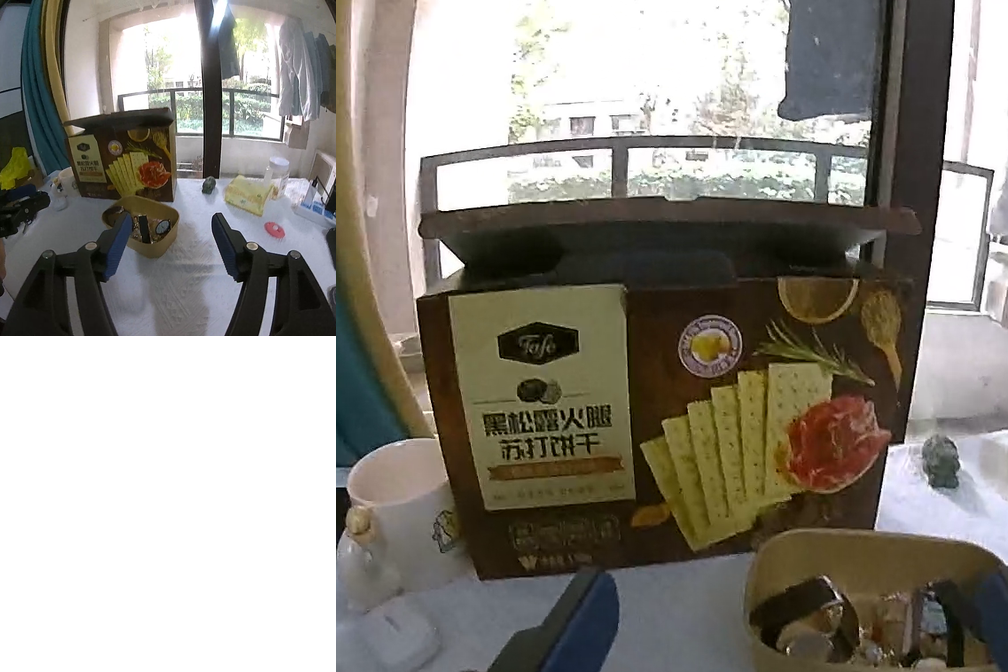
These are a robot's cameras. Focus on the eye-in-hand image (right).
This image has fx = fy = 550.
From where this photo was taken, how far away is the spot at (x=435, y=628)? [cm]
30.5 centimeters.
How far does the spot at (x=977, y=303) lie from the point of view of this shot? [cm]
210.5 centimeters.
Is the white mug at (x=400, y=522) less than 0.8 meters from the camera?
Yes.
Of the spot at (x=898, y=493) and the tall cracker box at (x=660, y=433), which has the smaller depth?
The tall cracker box at (x=660, y=433).
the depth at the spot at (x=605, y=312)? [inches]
12.7 inches.
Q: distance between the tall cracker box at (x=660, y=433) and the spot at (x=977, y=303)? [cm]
220.6 centimeters.
